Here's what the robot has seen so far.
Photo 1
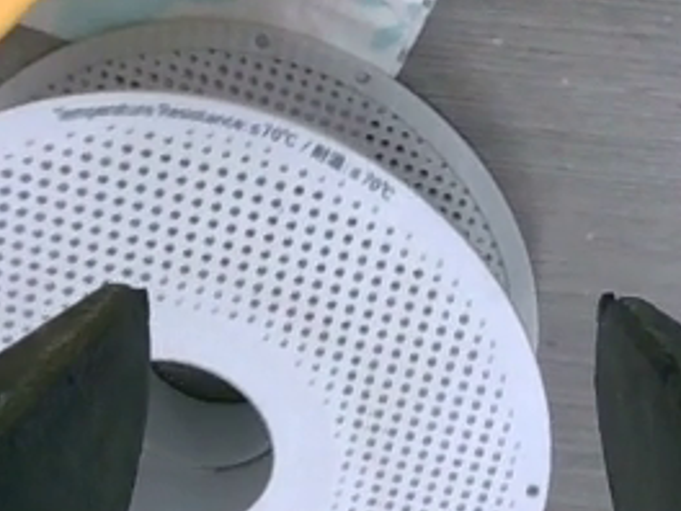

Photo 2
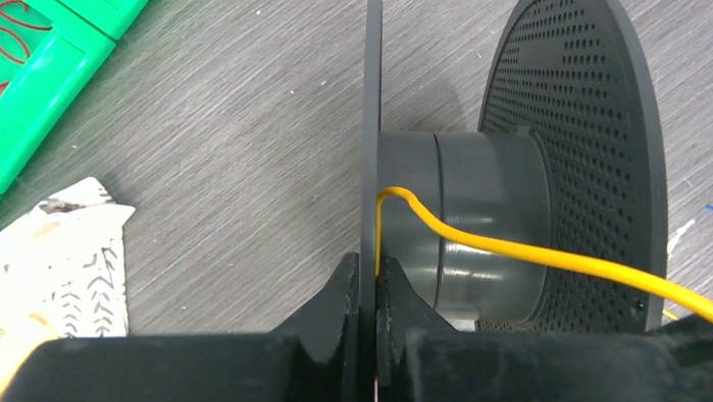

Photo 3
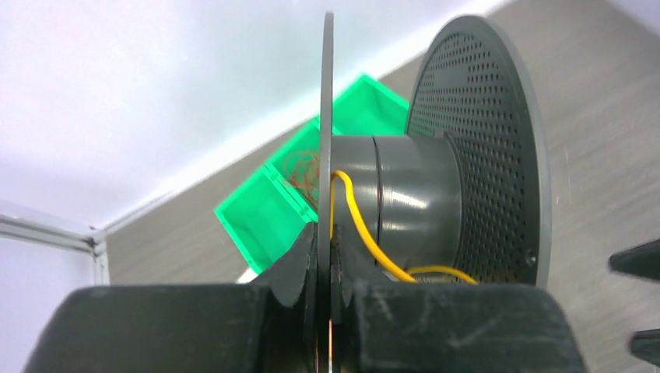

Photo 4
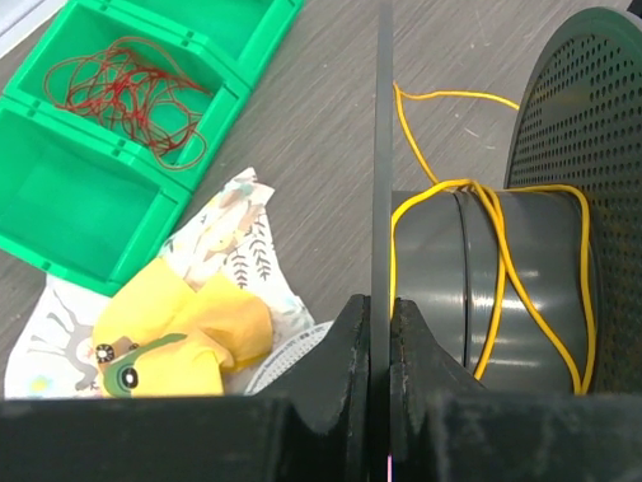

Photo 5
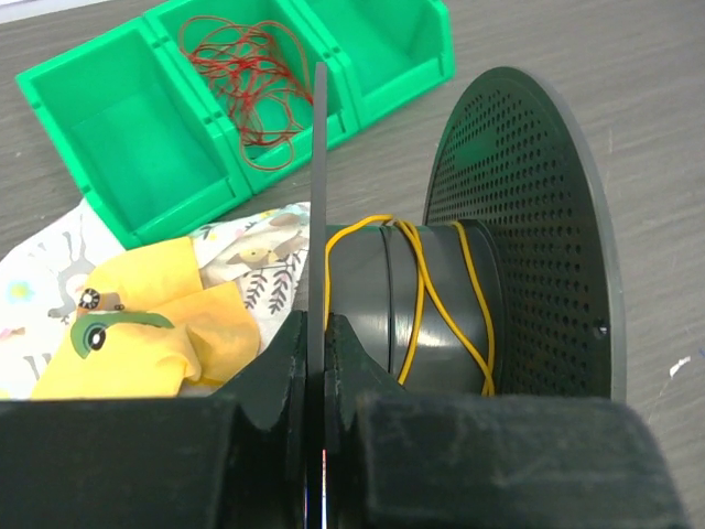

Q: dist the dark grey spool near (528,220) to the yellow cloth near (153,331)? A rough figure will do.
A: approx. 29 centimetres
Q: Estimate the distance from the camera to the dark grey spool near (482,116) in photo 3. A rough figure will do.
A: approx. 14 centimetres
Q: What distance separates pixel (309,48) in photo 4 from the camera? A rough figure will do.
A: approx. 61 centimetres
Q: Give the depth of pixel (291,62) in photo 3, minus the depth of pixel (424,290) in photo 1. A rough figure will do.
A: 34 centimetres
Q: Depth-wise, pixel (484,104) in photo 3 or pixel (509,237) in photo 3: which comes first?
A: pixel (509,237) in photo 3
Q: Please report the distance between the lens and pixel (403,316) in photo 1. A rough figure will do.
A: approx. 28 centimetres
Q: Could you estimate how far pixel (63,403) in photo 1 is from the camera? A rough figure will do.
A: approx. 11 centimetres
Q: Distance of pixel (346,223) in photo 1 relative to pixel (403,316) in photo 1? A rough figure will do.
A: approx. 3 centimetres
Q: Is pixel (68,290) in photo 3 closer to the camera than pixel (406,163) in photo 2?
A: no
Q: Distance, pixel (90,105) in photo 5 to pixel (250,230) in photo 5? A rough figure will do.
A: approx. 21 centimetres
